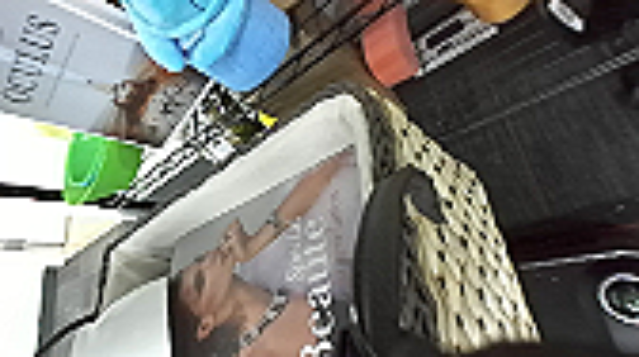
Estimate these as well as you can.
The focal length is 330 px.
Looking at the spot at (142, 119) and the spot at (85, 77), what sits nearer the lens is the spot at (85, 77).
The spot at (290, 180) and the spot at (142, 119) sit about 0.297 m from each other.
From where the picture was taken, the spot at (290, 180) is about 0.290 m away.
